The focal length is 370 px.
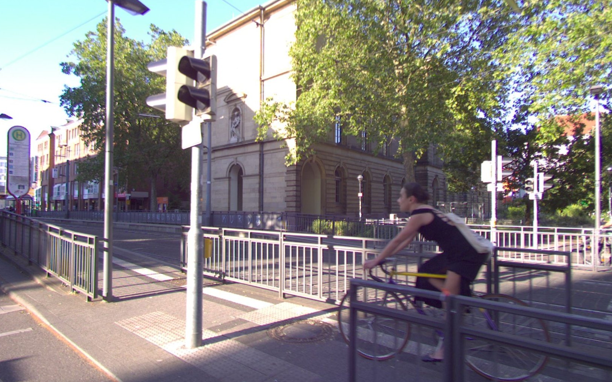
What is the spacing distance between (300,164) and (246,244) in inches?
480

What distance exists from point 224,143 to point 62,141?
182 feet

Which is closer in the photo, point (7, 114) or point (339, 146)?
point (7, 114)

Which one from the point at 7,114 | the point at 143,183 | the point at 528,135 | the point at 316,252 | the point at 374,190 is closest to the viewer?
the point at 316,252

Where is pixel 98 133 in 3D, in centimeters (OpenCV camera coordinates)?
(-1982, -534, 3490)

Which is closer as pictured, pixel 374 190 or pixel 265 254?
pixel 265 254

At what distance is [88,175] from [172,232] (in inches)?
980

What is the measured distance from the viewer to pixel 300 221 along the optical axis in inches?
997

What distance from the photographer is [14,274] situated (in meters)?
7.20

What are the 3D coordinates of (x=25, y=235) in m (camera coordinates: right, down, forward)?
(-6.29, 0.97, 8.08)

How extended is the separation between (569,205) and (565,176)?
7.26 m

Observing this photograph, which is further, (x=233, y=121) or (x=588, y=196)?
(x=233, y=121)

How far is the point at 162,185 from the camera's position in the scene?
55.0 meters

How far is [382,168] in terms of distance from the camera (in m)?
35.5

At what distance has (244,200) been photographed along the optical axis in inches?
1332

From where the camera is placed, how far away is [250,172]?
28.0m

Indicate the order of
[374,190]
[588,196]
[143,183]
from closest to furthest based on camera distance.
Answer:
1. [588,196]
2. [374,190]
3. [143,183]

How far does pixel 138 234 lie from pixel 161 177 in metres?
29.4

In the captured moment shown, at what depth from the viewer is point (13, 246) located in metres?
8.68

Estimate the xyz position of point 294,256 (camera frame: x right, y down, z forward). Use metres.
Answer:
(-0.35, 1.81, 10.59)

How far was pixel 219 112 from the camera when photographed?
3635 mm

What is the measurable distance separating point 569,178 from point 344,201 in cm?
1464

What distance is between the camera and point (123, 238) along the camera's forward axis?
16.5 m
